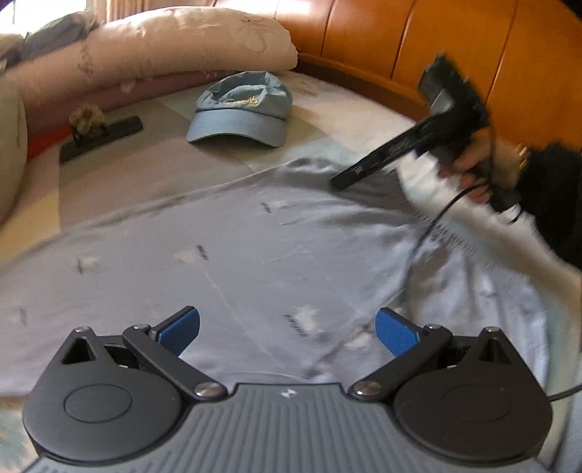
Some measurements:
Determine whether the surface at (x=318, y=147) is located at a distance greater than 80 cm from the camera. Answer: No
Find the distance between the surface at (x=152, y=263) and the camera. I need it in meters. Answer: It's roughly 0.214 m from the lens.
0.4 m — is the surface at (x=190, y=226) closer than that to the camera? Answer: Yes
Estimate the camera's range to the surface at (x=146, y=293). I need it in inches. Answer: 7.6 in or so.
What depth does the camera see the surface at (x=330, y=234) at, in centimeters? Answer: Roughly 26.0 cm.
